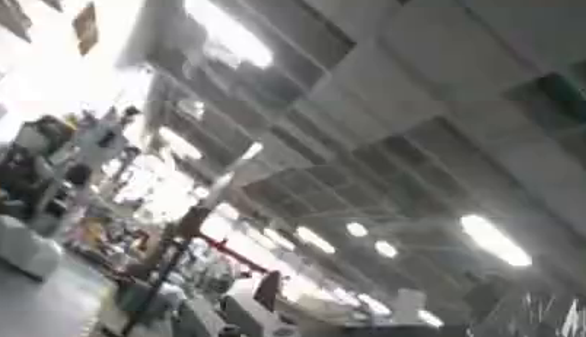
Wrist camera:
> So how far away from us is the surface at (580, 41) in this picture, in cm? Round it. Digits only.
305
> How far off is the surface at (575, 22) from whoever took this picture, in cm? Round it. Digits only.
296
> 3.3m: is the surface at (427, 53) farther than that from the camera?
yes
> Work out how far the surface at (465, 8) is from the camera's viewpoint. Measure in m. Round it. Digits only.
3.52
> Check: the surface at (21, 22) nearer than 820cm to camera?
yes
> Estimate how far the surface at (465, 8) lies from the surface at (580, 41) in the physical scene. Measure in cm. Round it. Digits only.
87
